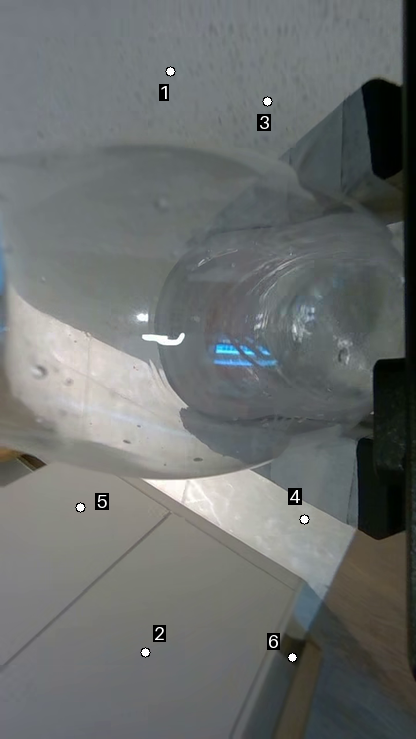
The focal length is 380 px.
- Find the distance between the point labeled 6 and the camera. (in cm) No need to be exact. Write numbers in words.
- one hundred forty-one centimetres
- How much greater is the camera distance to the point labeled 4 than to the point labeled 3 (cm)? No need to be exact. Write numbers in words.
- one hundred fifteen centimetres
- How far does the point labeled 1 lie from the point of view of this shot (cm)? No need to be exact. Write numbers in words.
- twenty-three centimetres
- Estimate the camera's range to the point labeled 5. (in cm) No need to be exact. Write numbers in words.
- one hundred fifty-nine centimetres
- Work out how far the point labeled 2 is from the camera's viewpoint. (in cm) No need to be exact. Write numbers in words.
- one hundred ten centimetres
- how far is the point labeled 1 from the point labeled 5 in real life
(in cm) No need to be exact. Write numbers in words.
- one hundred sixty-five centimetres
